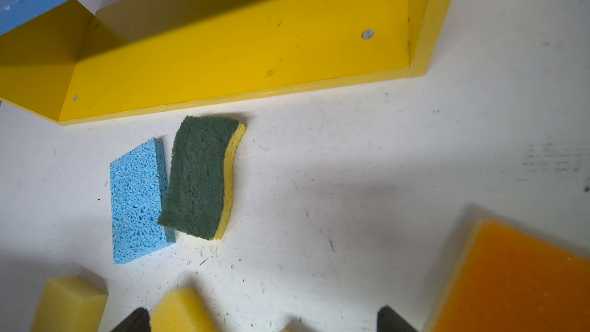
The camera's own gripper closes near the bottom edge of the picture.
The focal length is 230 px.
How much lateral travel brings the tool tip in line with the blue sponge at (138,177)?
That's 15 cm left.

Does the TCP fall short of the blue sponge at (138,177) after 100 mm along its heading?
yes

